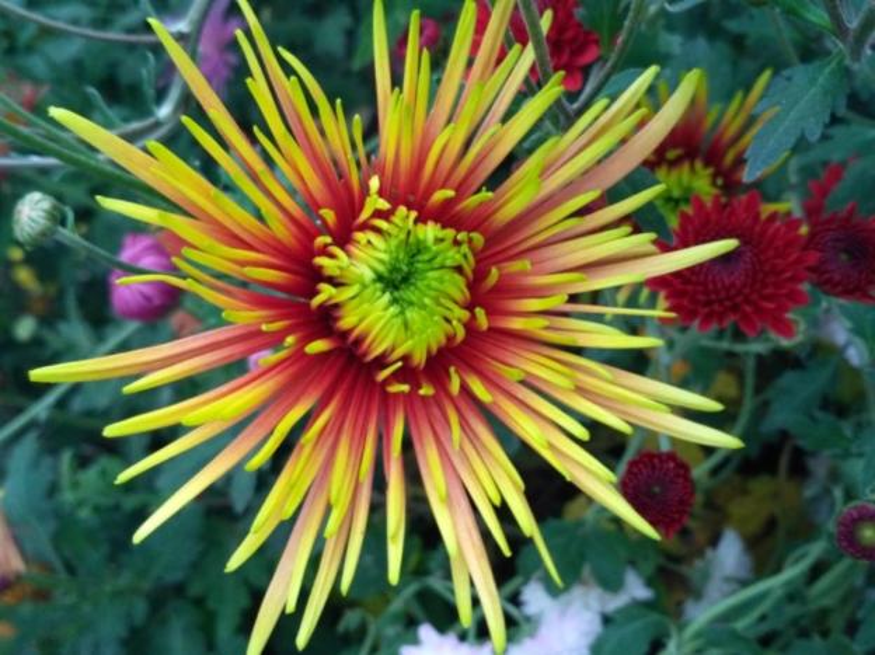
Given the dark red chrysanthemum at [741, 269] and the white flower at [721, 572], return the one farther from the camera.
white flower
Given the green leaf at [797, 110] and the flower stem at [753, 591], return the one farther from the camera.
flower stem
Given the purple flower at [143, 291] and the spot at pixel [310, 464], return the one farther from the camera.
purple flower at [143, 291]
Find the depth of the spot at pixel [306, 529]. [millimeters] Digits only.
378
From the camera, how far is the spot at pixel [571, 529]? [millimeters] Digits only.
490
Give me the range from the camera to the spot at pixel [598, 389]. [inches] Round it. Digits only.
15
